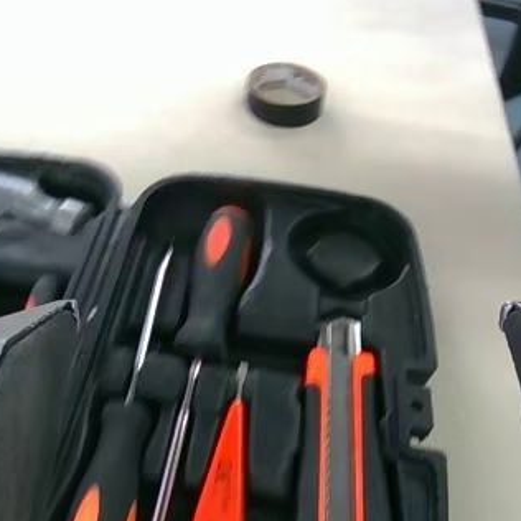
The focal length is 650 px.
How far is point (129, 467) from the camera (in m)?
0.241
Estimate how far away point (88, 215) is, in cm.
33.1
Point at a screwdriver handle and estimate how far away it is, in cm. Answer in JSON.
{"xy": [216, 279], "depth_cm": 29.6}
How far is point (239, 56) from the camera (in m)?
0.483
